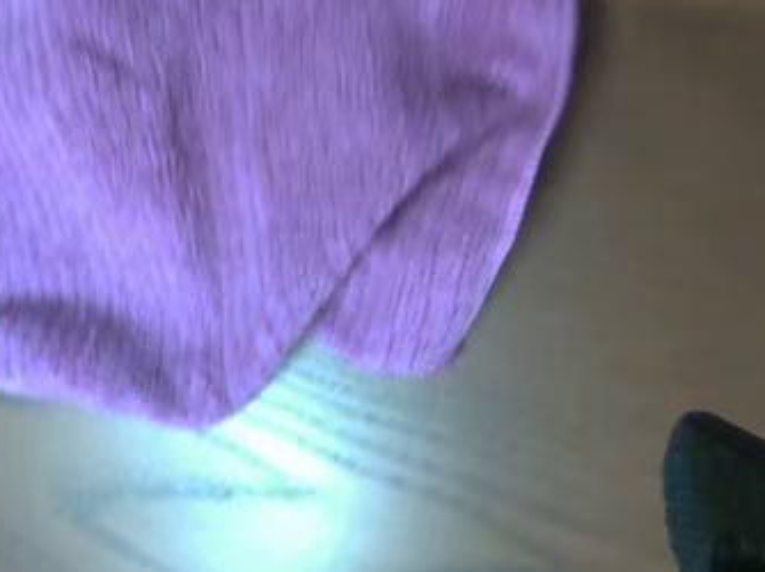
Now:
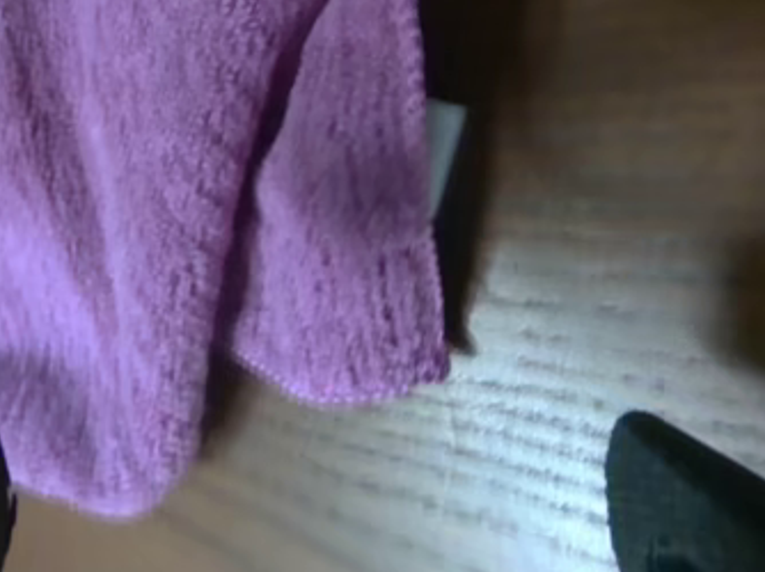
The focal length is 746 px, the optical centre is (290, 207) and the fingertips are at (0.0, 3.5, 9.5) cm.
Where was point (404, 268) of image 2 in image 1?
[463, 313]
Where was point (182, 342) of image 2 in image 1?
[297, 328]
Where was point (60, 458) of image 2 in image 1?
[142, 388]
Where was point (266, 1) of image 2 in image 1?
[424, 156]
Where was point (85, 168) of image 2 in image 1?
[213, 194]
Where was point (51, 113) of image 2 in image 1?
[191, 149]
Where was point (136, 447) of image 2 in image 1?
[230, 386]
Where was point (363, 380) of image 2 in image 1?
[414, 366]
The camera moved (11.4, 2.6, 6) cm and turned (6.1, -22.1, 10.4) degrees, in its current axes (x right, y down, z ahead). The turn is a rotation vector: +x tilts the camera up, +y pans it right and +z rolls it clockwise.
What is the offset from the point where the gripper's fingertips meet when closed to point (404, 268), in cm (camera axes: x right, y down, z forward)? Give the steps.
In image 1: (463, 313)
Lens distortion: small
Without the rotation = (463, 313) rotated by (-6.1, 22.1, -10.4) degrees = (852, 355)
Parallax in x = 852 − 404 = 448 px
Pixels from centre = 852 − 290 = 562 px
Depth = (focal length × move right − pixels from centre × move ahead) / parallax = (746 × 11.4 − 562 × 6) / 448 = (8504.4 − 3372) / 448 = 5132.4 / 448 = 11.5 cm
Right of the camera = (x − centre x) × depth / focal length = (404 − 290) × 11.5 / 746 = 1.8 cm
Down from the camera = (y − centre y) × depth / focal length = (268 − 207) × 11.5 / 746 = 0.9 cm
From the fingertips = (right, down, depth) − fingertips = (1.8, 0.9, 11.5) − (0.0, 3.5, 9.5) = (1.8, -2.6, 2.0) cm
Between the fingers? no
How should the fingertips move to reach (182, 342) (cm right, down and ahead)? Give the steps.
In image 1: (297, 328)
Lens distortion: small
Without the rotation = (297, 328) rotated by (-6.1, 22.1, -10.4) degrees = (637, 395)
Parallax in x = 637 − 182 = 455 px
Pixels from centre = 637 − 290 = 347 px
Depth = (focal length × move right − pixels from centre × move ahead) / parallax = (746 × 11.4 − 347 × 6) / 455 = (8504.4 − 2082) / 455 = 6422.4 / 455 = 14.1 cm
Right of the camera = (x − centre x) × depth / focal length = (182 − 290) × 14.1 / 746 = -2.0 cm
Down from the camera = (y − centre y) × depth / focal length = (342 − 207) × 14.1 / 746 = 2.6 cm
From the fingertips = (right, down, depth) − fingertips = (-2.0, 2.6, 14.1) − (0.0, 3.5, 9.5) = (-2.0, -0.9, 4.6) cm
Between the fingers? no
